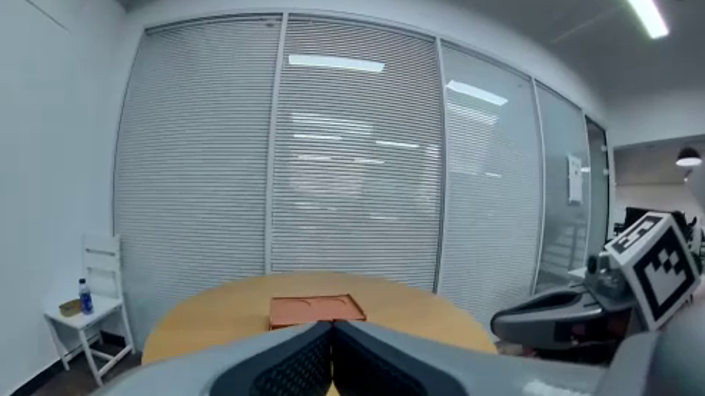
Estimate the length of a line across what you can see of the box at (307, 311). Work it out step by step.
Actual size ≈ 25.5 cm
Edge pixels: (268, 314), (363, 309)
Size in the image = √((363 − 268)² + (314 − 309)²) = 95 px
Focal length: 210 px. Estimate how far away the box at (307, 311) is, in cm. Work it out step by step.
Distance = focal length × actual size / size in the image = 210 × 25.5 / 95 = 56.4 cm
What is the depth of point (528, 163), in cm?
145.2
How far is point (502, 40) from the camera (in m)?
1.387
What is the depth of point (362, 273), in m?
1.296
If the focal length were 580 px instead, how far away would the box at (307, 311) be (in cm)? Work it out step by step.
Distance = focal length × actual size / size in the image = 580 × 25.5 / 95 = 155.7 cm
